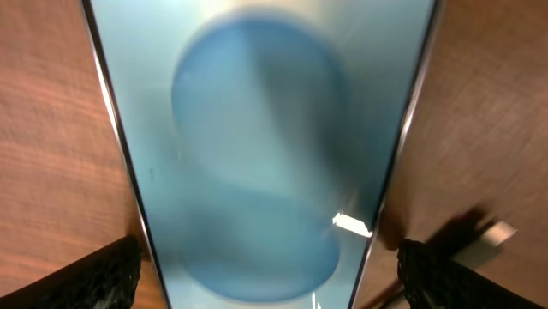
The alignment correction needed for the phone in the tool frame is 0.003 m to the left and 0.056 m up.
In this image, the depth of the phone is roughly 0.069 m.
